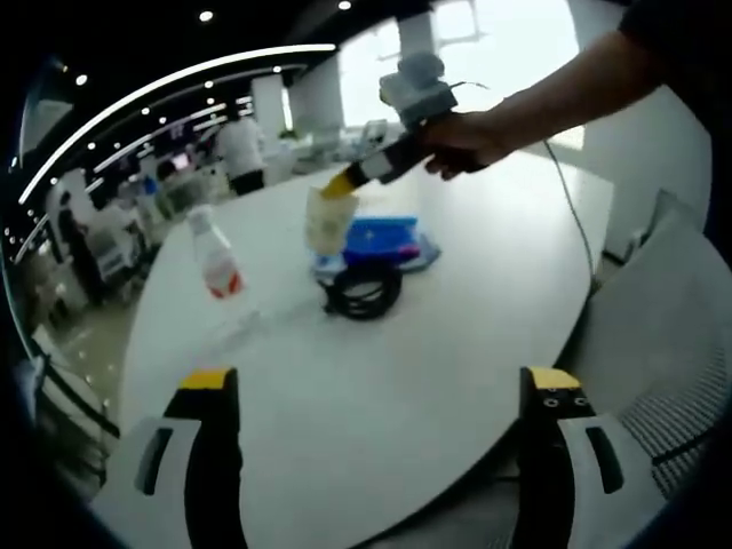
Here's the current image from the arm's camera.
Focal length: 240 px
<question>Checking: how far is the surface at <554, 316> from my camera right now, in cm?</question>
<answer>around 26.7 cm</answer>
<question>Estimate the extra distance from the camera to the surface at <325, 80> compared with the surface at <478, 236>. Report lengths in cm.</question>
<answer>around 338.2 cm</answer>
<question>Which is nearer in depth, the surface at <475, 162> or the surface at <482, 404>?</question>
<answer>the surface at <482, 404></answer>
<question>depth of the surface at <355, 233> relative to the surface at <416, 130>, how much more
Report lengths in cm.</question>
<answer>around 21.4 cm</answer>
<question>How far is the surface at <482, 404> to the surface at <478, 236>, in cm?</question>
<answer>around 34.5 cm</answer>
